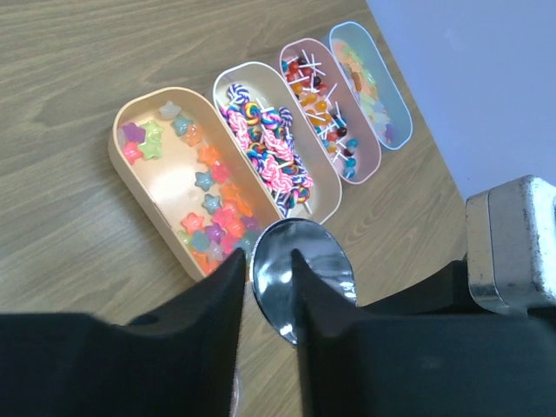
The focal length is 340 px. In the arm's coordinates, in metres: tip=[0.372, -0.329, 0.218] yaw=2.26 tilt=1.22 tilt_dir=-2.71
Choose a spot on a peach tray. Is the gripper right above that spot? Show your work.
Peach tray: at (161, 182)
Where the gripper would land: (265, 255)
Offset right in the image: about -0.001 m
Offset up in the image: about 0.092 m
Image right, in the arm's axes = (cos(yaw), sin(yaw)) = (cos(2.26), sin(2.26)) = (-0.636, 0.772)
Image up, in the arm's axes = (-sin(yaw), cos(yaw)) = (-0.772, -0.636)
Move = offset right * image right + offset up * image up = -0.001 * (-0.636, 0.772) + 0.092 * (-0.772, -0.636) = (-0.070, -0.059) m
New position = tip + move = (0.372, -0.329) + (-0.070, -0.059) = (0.302, -0.388) m
Distance to move = sqrt((-0.070)^2 + (-0.059)^2) = 0.092 m
Lined up (within 0.02 m)? 0.092 >= 0.02, so no
